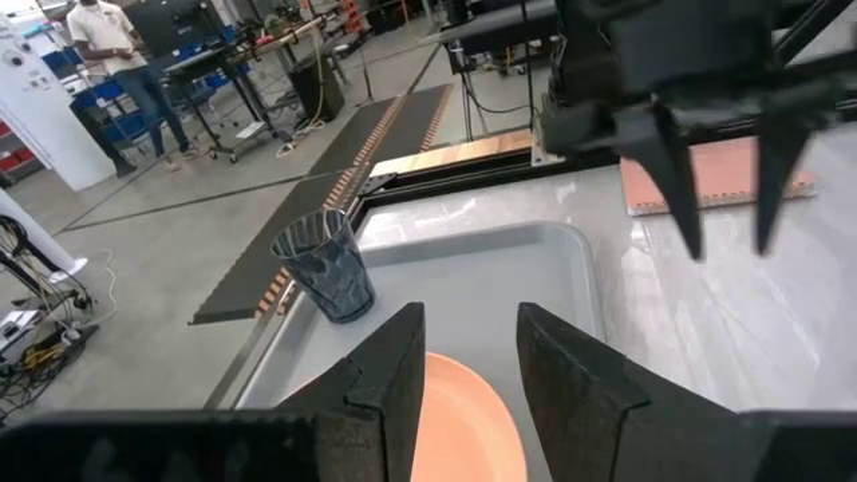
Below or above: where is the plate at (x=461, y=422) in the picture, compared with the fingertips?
below
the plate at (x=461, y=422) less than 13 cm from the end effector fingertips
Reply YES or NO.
NO
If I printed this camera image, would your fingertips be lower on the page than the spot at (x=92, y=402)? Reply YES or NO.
NO
